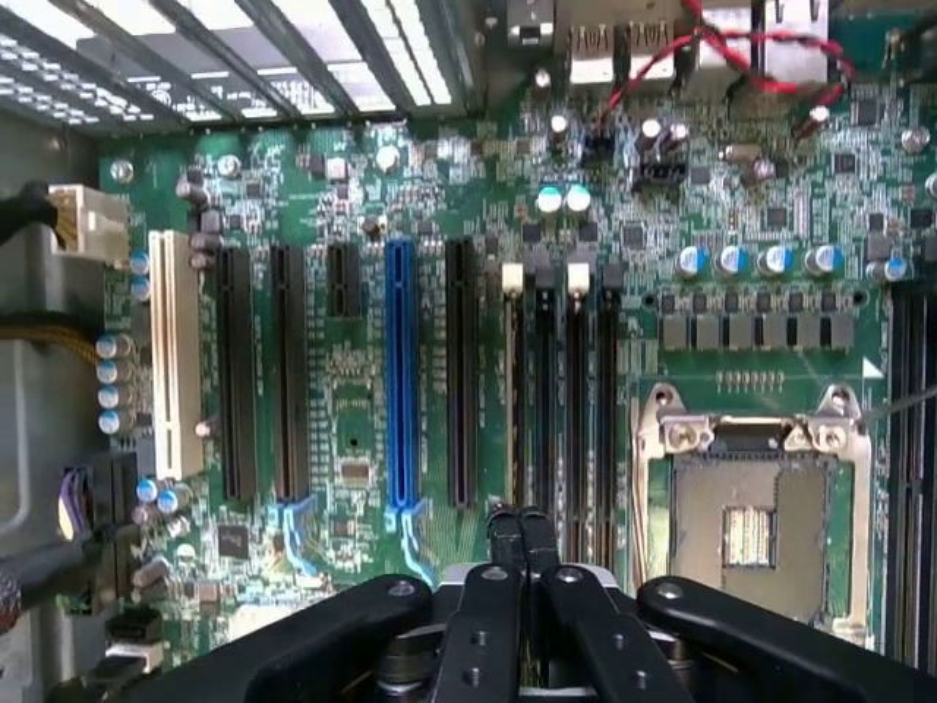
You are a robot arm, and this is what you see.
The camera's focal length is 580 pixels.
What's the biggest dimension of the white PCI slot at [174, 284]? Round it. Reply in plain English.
It's about 0.08 m long.
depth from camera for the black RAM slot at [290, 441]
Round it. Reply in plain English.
Roughly 0.20 m.
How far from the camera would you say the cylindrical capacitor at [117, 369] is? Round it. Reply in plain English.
0.21 m, roughly.
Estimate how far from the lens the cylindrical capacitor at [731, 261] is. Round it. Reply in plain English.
It's 0.18 m away.
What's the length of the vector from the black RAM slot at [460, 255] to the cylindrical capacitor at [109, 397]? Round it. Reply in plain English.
I'd say 0.14 m.
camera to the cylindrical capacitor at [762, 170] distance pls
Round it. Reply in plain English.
I'd estimate 0.18 m.
